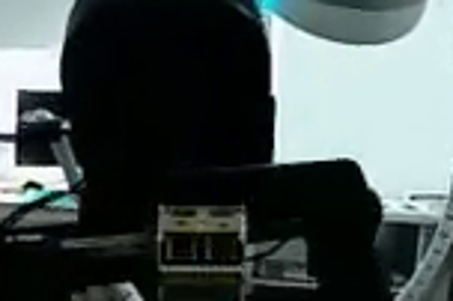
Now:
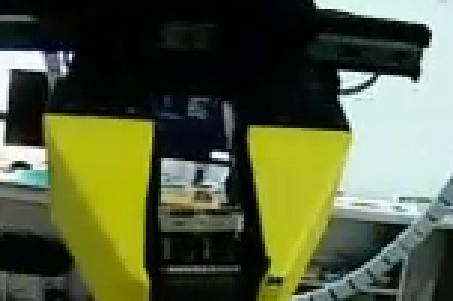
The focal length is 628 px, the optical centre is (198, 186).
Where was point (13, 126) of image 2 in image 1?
[23, 147]
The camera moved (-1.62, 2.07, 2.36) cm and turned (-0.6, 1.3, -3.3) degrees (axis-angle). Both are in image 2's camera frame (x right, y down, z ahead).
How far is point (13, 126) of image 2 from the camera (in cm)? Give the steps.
Same point in image 1: (23, 147)
Lens distortion: too large to triangulate
Estimated depth ≈ 289.2 cm
